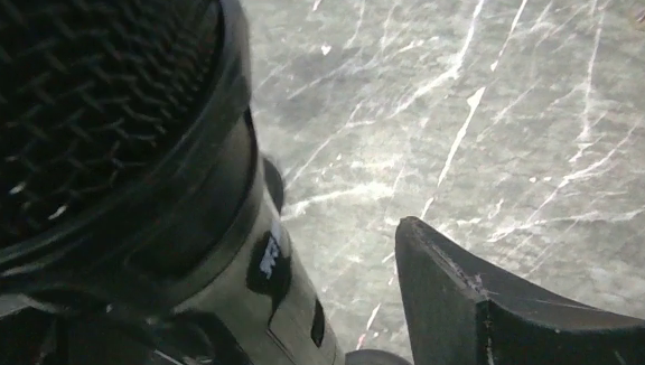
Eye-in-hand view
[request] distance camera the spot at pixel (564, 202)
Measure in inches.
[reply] 15.0 in
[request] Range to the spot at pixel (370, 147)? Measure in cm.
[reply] 46.6 cm
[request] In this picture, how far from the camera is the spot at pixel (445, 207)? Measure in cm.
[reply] 41.6 cm
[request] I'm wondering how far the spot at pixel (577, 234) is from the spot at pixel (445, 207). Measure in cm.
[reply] 10.0 cm
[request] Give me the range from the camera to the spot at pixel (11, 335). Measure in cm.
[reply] 6.8 cm
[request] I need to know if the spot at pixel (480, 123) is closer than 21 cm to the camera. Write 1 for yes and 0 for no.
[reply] 0
